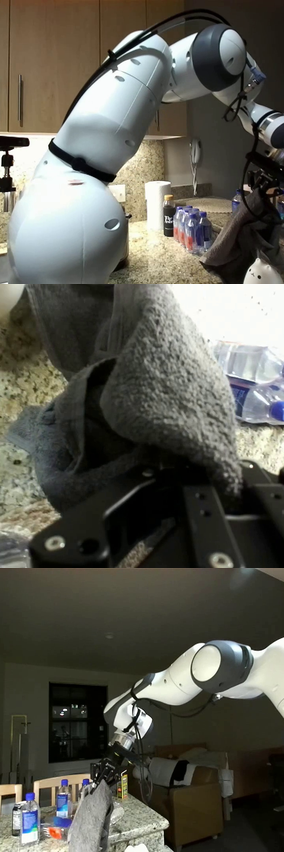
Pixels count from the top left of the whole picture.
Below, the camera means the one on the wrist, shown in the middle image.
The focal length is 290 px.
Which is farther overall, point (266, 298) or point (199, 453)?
point (266, 298)

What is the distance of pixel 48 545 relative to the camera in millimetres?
83

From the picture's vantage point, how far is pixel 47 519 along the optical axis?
32.4 centimetres

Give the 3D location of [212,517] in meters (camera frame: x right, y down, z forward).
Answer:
(0.021, 0.027, 0.085)

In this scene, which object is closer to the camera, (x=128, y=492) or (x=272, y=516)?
(x=272, y=516)

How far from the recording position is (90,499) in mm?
104

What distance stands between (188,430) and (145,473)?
26mm

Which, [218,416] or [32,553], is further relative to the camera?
[218,416]

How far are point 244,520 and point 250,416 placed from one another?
40.3 cm

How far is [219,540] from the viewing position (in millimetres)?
74

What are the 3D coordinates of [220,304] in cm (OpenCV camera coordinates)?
(14.3, -22.2, 52.5)

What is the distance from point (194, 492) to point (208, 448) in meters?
0.02

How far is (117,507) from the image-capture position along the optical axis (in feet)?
0.33

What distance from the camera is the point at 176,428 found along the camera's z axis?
0.11m

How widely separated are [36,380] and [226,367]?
0.31 metres

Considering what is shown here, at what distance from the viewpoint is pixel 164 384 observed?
116 millimetres

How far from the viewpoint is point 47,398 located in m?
0.41
